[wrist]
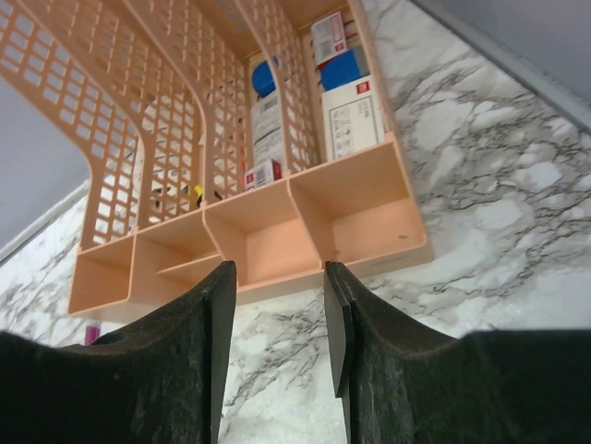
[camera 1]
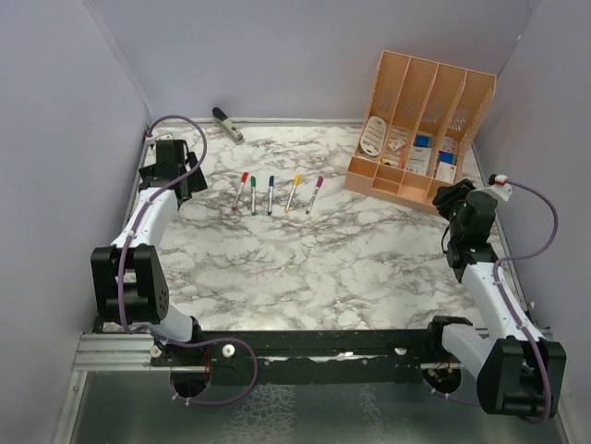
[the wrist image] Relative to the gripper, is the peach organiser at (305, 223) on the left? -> Nope.
